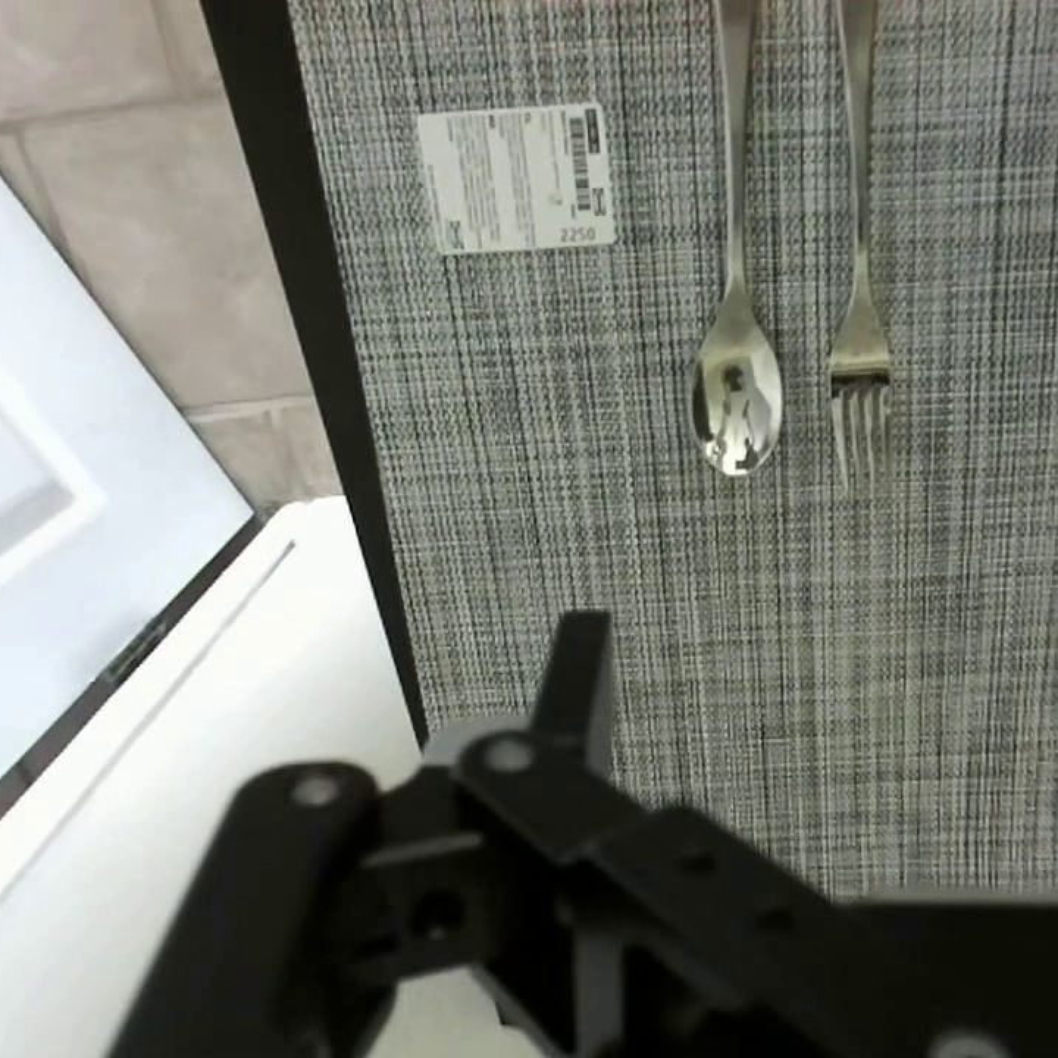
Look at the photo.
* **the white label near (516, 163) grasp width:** 4 centimetres
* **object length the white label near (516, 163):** 6 centimetres
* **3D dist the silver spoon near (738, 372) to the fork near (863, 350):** 4 centimetres
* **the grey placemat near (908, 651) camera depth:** 44 centimetres
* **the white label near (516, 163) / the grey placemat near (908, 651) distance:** 24 centimetres
